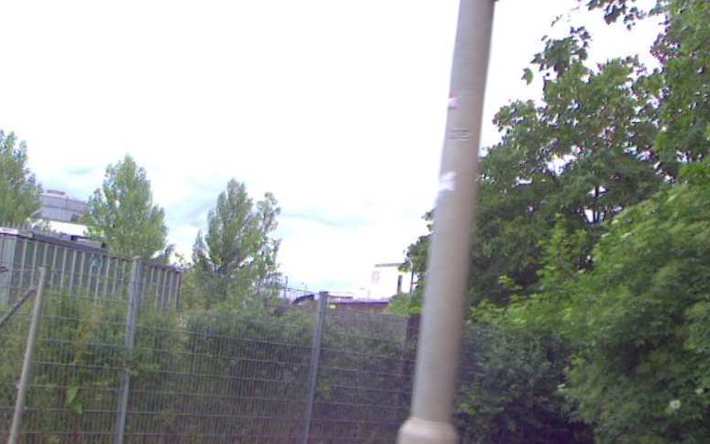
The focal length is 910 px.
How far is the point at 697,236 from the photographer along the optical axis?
11.4 metres

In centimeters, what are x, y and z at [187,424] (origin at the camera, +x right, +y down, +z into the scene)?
(-178, 205, 934)

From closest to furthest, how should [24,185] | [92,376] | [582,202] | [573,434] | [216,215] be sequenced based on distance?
[92,376] < [573,434] < [582,202] < [24,185] < [216,215]

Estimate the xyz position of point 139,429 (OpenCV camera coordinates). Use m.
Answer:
(-2.20, 2.03, 8.99)

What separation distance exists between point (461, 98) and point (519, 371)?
35.1ft

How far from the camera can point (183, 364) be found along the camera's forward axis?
920 cm

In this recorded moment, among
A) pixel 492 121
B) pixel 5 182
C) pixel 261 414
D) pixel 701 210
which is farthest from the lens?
pixel 5 182

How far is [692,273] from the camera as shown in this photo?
11.3 m

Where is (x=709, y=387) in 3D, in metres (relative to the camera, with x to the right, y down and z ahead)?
(3.90, 1.76, 9.99)

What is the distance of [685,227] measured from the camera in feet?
37.0

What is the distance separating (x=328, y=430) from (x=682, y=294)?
4553 millimetres

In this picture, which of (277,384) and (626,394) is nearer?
(277,384)

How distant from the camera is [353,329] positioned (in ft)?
42.9

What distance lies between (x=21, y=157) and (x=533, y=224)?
30.7m

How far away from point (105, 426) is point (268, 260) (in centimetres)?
4274

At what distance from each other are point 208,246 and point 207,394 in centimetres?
4796

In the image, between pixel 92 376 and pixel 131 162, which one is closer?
pixel 92 376

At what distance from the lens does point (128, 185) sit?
53.8 meters

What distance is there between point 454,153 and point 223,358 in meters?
7.37

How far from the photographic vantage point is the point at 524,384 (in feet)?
42.1

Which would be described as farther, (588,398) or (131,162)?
(131,162)

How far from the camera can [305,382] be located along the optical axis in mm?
10455

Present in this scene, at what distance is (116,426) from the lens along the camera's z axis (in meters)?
8.49
